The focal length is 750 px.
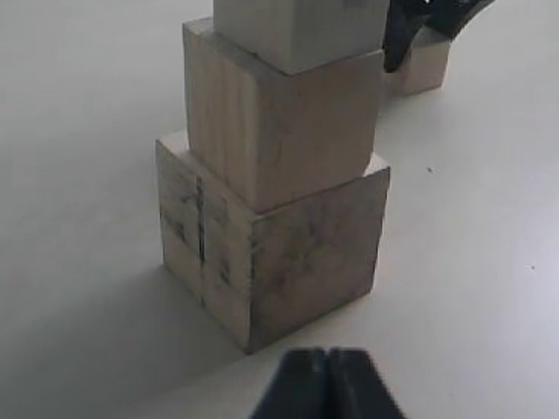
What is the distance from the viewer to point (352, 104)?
0.944 ft

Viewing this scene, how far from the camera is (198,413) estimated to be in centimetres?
31.2

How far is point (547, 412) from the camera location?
0.315m

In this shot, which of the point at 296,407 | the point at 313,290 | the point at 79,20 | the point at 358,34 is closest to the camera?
the point at 296,407

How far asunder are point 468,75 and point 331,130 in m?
0.303

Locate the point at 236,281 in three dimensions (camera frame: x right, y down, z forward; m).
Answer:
(-0.018, 0.030, 0.319)

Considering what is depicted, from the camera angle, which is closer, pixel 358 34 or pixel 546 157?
pixel 358 34

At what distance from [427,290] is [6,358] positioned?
0.644ft

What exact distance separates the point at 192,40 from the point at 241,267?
0.306ft

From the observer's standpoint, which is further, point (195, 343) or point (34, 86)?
point (34, 86)

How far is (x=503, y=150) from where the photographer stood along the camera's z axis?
1.564ft

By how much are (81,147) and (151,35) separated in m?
0.160

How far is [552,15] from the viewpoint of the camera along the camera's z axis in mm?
650

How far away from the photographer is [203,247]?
1.102 feet

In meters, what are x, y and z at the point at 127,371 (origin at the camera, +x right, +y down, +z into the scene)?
(-0.065, 0.069, 0.329)

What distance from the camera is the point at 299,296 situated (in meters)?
0.335

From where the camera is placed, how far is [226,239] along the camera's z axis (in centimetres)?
31.3

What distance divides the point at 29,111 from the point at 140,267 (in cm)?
17.2

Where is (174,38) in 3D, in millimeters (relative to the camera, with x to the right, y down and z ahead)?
(-81, -133, 590)

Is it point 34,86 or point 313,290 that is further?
point 34,86

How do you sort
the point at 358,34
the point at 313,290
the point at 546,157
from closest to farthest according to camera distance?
the point at 358,34 → the point at 313,290 → the point at 546,157

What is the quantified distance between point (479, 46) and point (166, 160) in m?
0.352

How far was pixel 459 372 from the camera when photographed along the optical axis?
13.03 inches
